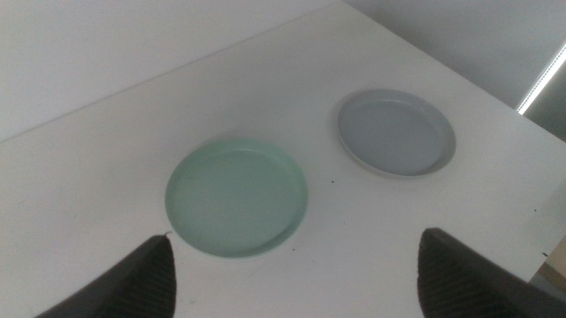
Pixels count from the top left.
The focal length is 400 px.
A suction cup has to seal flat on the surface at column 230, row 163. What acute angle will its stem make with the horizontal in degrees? 89
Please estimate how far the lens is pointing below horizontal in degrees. 50
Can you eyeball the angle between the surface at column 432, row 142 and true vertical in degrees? 87
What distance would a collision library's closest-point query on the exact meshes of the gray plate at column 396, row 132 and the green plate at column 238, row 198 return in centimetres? 9.1
